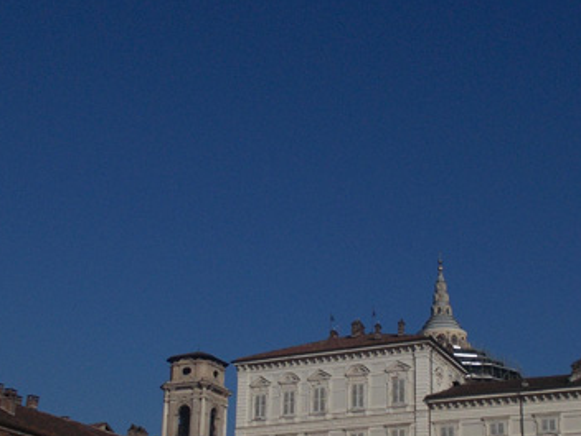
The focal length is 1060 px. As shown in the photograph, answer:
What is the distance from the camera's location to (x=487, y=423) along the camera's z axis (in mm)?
64688

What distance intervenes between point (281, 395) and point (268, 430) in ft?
8.18

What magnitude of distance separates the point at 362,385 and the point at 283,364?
614 cm

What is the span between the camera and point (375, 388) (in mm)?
68662

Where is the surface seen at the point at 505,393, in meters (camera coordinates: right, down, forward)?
(13.26, 10.82, 64.51)

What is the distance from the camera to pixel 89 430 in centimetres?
5578

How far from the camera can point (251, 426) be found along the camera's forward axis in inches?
2826

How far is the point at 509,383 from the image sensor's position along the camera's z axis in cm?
6614

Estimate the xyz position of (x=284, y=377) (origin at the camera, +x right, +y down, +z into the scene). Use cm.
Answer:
(-38, 1087, 7203)

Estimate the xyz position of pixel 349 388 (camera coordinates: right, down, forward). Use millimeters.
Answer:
(3878, 11298, 69653)

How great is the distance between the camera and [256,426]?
2821 inches

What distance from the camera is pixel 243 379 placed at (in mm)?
73556

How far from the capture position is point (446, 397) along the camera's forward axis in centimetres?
6618

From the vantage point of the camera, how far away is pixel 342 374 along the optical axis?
70.2 metres

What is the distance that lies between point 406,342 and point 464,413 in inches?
236
